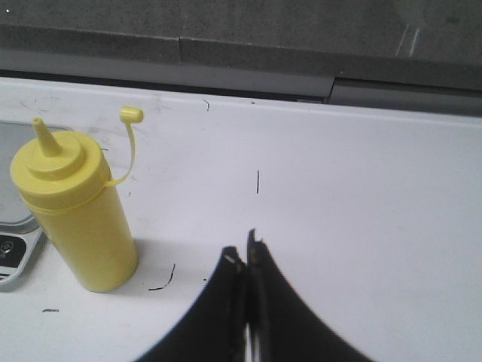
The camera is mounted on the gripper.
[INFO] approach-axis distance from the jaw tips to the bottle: 0.128 m
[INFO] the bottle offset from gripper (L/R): 0.116 m to the left
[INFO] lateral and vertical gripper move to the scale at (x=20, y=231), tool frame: 0.219 m to the left, 0.114 m down
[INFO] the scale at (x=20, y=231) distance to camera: 0.370 m
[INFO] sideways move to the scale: 0.219 m to the left
